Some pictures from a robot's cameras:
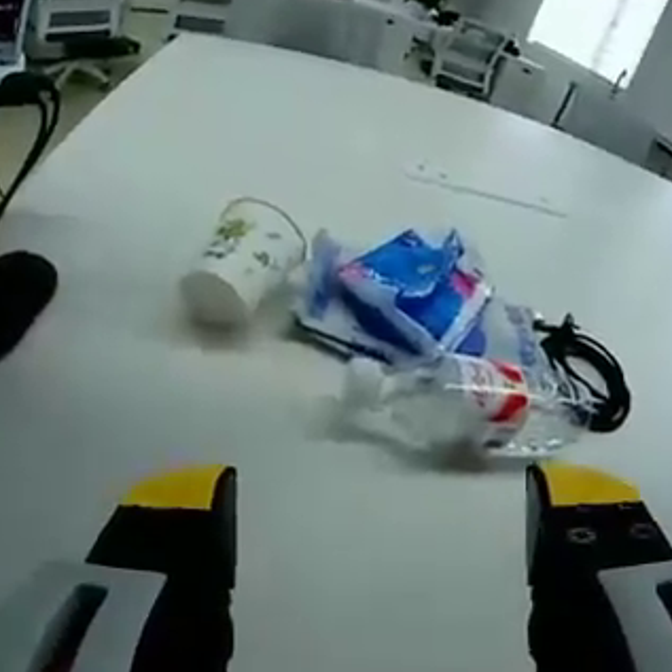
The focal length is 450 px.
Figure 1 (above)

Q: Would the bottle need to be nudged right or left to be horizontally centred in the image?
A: Left
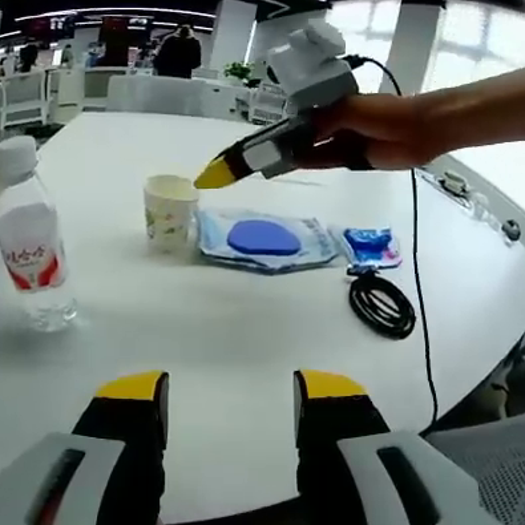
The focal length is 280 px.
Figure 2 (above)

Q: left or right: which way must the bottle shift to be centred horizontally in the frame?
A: Right
